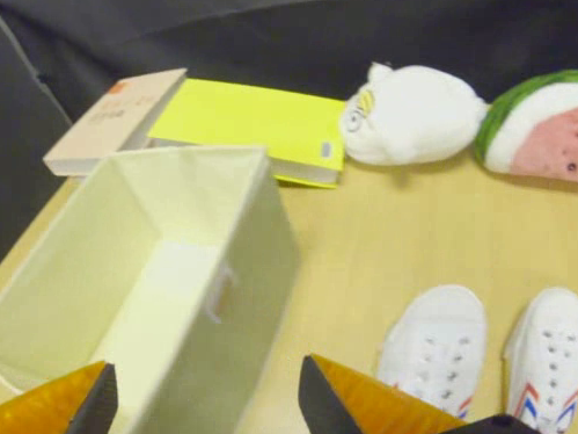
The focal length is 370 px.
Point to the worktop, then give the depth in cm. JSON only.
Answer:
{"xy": [440, 250], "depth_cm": 38.7}

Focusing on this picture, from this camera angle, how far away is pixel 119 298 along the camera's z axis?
394mm

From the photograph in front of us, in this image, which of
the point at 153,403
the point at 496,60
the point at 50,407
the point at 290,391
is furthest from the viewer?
the point at 496,60

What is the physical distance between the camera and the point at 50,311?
0.989 feet

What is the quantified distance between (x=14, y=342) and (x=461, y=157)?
0.59 metres

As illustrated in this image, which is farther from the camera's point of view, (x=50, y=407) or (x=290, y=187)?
(x=290, y=187)

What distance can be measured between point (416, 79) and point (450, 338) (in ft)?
1.13

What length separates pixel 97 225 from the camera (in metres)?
0.36

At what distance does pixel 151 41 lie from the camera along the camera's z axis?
61.8 cm

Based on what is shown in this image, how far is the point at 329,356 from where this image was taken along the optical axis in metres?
0.32

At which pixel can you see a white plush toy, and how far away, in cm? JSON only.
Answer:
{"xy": [411, 116], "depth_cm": 42.2}

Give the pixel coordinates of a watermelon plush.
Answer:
[573,128]

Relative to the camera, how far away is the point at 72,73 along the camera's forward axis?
0.70 metres

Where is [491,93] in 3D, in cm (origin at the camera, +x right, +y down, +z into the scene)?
(38.9, -25.0, 57.7)

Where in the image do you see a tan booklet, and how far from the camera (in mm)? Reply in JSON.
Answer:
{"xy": [116, 122], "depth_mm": 487}

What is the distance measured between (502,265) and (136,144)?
1.596 feet

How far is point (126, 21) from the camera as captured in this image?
582 mm

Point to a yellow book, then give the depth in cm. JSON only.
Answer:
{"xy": [255, 122], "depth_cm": 49.6}

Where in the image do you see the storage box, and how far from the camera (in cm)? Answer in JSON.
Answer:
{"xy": [151, 296], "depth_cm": 40.5}

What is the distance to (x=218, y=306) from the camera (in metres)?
0.23

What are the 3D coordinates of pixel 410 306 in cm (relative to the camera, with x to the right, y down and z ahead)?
(11.8, 9.4, 32.9)

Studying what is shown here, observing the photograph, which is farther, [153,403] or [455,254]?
[455,254]
